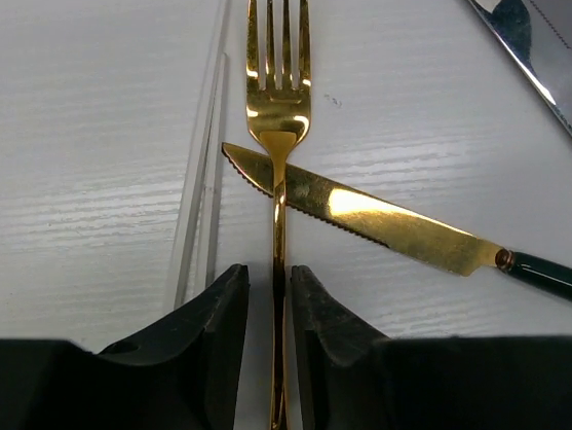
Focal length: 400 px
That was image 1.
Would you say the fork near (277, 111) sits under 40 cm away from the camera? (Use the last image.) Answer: yep
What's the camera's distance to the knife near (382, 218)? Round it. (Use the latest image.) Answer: 15 cm
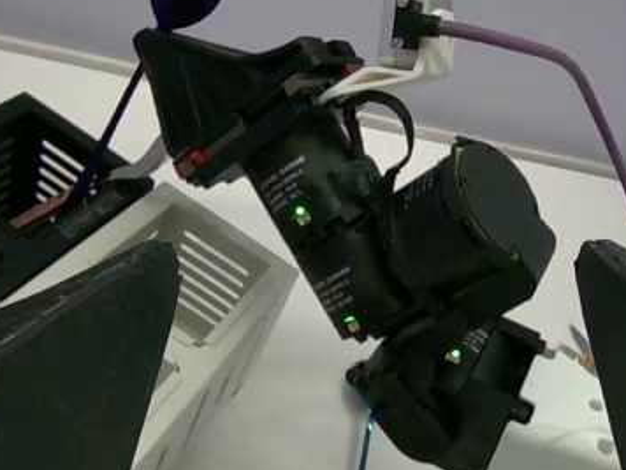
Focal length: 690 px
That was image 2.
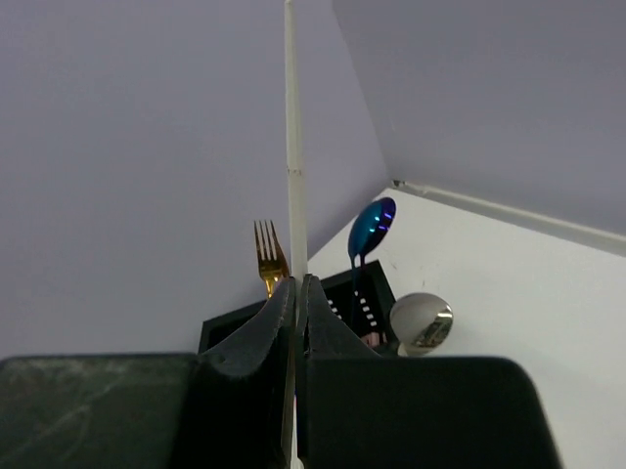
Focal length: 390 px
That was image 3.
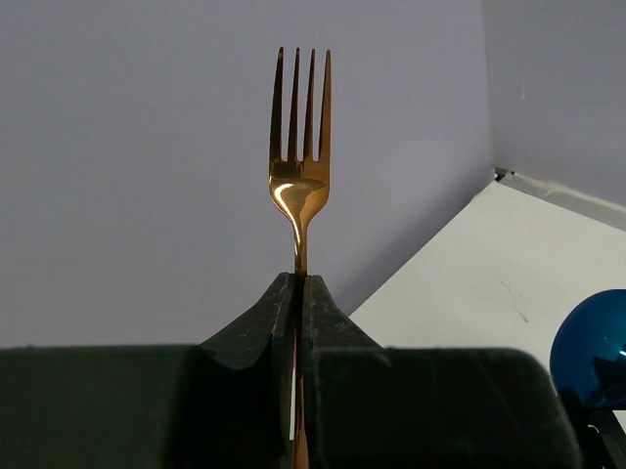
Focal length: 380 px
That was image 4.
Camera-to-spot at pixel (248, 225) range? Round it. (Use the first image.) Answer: 15 cm
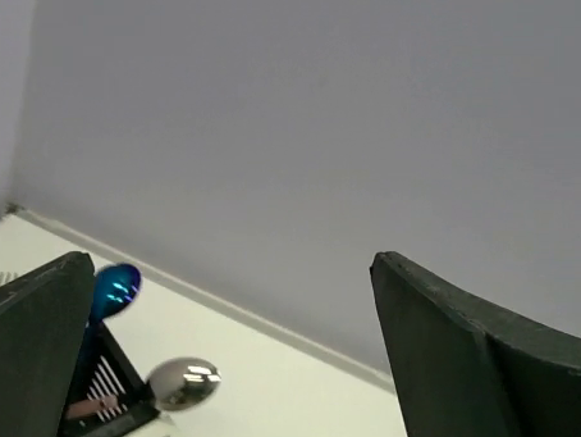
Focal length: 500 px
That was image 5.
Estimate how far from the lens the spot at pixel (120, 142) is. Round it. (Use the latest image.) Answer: 65 cm
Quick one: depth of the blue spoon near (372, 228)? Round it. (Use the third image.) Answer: 33 cm
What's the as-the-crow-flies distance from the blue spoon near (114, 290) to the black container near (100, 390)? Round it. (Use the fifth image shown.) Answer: 10 cm
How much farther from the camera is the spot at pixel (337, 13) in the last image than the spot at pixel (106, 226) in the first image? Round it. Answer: 38 cm
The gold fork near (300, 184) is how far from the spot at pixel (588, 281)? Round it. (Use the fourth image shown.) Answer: 33 cm
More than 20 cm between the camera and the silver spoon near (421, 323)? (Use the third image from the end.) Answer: yep
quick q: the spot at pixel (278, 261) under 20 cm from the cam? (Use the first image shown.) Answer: yep
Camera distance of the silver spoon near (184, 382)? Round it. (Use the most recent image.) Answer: 42 cm
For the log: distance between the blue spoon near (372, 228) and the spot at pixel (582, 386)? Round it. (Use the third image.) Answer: 23 cm
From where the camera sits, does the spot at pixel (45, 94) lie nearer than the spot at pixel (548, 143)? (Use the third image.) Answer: yep
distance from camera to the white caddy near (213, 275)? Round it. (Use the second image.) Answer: 47 cm
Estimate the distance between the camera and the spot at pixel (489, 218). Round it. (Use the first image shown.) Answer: 15 cm
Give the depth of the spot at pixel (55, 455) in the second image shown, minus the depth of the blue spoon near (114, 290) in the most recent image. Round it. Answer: -34 cm
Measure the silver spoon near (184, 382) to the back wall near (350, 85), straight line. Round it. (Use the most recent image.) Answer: 36 cm
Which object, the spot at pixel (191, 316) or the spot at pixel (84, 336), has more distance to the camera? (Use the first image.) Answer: the spot at pixel (84, 336)
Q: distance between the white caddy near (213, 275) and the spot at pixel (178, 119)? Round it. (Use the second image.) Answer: 13 cm
